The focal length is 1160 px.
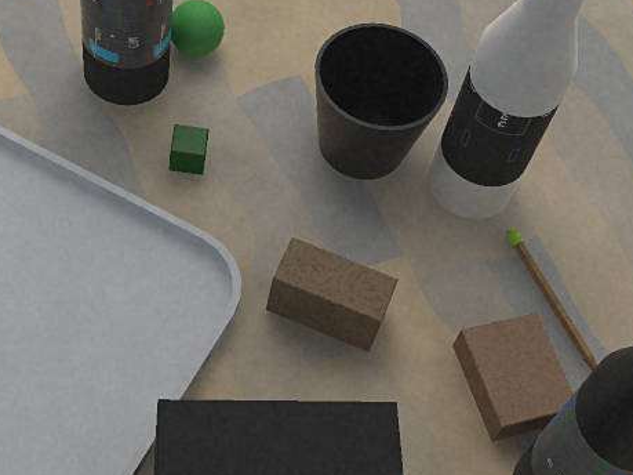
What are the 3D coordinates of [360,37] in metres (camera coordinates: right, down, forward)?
(0.029, -0.133, 0.782)

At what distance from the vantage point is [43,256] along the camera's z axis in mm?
734

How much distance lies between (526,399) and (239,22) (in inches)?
13.87

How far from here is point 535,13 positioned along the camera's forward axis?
65.3 cm

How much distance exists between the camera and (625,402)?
56.4cm

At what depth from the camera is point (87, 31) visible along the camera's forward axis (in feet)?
2.493

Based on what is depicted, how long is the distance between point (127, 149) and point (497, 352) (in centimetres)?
28.2

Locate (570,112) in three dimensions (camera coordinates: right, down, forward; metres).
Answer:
(0.187, -0.092, 0.861)

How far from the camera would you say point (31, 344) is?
0.701 m

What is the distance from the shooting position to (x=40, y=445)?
66.9cm

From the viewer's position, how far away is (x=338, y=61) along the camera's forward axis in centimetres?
78.6

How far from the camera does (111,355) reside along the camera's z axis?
0.705m

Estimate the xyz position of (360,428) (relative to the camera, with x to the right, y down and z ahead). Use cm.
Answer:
(2.3, 10.1, 61.4)

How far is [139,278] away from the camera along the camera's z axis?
0.735m
